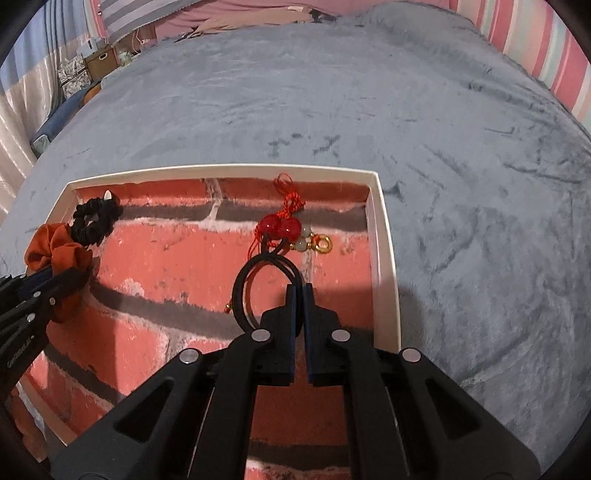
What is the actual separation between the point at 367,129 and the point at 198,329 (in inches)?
9.72

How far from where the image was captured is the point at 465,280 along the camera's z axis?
0.443 ft

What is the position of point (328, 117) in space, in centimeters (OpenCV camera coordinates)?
(3.8, -13.5, 23.6)

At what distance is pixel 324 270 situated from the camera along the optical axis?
0.142 meters

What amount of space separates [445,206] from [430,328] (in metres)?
0.109

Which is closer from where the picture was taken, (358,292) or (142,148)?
(358,292)

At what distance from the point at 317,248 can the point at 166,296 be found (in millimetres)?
109

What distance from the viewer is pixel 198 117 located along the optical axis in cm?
25.1

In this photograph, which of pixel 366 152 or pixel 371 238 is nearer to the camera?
pixel 371 238

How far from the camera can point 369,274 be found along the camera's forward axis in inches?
5.52

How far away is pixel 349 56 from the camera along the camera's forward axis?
39.2 cm

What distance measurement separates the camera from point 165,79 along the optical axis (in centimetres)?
38.1

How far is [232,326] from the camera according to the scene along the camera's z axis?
125mm

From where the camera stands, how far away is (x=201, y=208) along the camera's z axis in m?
0.172

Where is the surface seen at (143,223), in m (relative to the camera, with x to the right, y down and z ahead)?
(-0.131, -0.010, 0.166)

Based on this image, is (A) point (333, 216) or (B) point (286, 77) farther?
(B) point (286, 77)

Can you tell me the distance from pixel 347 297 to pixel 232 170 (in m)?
0.116

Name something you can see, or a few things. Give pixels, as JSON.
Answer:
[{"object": "black hair tie", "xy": [244, 281]}, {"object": "red cord charm", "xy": [281, 225]}]
